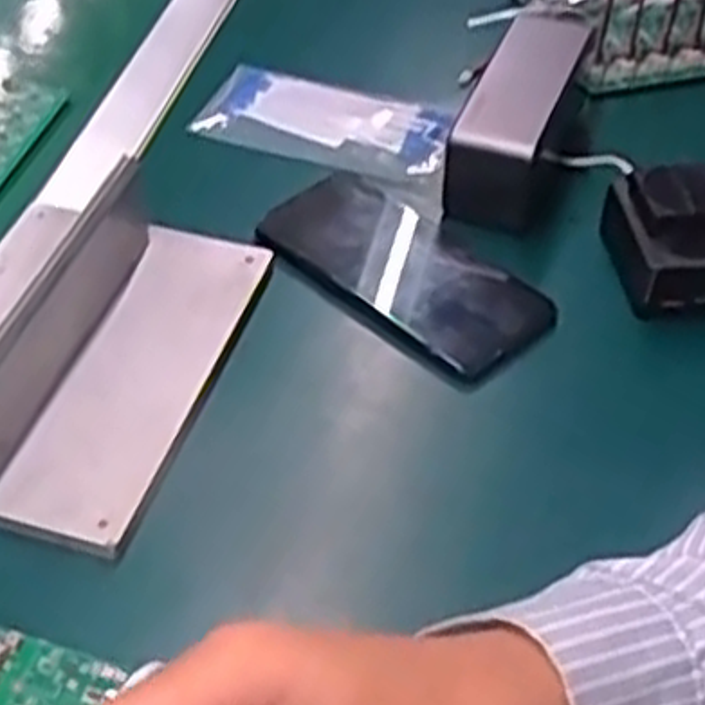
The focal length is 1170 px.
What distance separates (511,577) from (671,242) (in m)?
0.186

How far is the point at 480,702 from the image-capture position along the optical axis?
254 mm

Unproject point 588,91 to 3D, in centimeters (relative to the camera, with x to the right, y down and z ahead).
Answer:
(13.7, -15.2, 71.0)

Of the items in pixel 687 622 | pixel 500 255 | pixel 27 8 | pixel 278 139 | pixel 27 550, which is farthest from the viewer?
pixel 27 8

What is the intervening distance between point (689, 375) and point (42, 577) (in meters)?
0.308

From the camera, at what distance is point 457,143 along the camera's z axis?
24.06 inches

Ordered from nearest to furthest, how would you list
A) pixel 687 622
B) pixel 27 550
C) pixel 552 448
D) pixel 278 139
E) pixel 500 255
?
pixel 687 622, pixel 27 550, pixel 552 448, pixel 500 255, pixel 278 139

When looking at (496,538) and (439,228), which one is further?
(439,228)

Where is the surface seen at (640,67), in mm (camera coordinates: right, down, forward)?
(171, -169, 728)

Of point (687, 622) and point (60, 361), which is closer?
point (687, 622)

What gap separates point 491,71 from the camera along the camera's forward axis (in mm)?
640

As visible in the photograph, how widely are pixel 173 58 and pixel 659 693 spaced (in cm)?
57.4

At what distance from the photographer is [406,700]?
0.247 m

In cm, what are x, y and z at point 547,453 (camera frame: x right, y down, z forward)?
(8.8, 4.6, 53.7)

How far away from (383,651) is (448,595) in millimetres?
238

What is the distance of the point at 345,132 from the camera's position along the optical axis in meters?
0.679

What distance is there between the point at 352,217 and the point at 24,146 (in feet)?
0.671

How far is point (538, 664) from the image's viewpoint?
270mm

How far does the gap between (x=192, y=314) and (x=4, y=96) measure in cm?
22.8

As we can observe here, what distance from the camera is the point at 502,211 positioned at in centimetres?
63.0

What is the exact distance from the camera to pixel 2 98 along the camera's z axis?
70.0cm

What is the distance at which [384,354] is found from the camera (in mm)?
571

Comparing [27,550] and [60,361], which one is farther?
[60,361]
